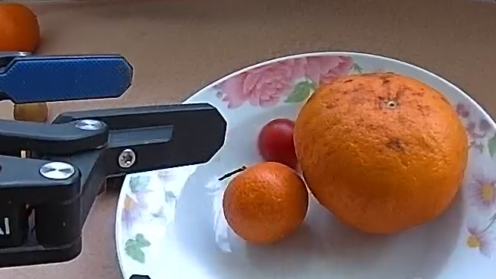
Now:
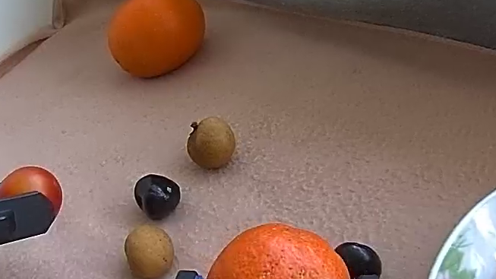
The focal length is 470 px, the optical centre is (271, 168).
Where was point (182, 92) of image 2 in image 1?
hidden
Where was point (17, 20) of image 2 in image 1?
out of view
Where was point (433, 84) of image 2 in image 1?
[203, 28]
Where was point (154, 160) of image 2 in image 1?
out of view
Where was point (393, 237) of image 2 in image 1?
hidden
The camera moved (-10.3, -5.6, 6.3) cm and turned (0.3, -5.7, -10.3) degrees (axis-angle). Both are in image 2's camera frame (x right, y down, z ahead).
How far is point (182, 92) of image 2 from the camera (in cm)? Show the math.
Same point in image 1: hidden, so can't triangulate
Depth ≈ 32.1 cm
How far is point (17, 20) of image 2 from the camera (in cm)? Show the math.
Same point in image 1: out of view, so can't triangulate
Depth ≈ 38.9 cm
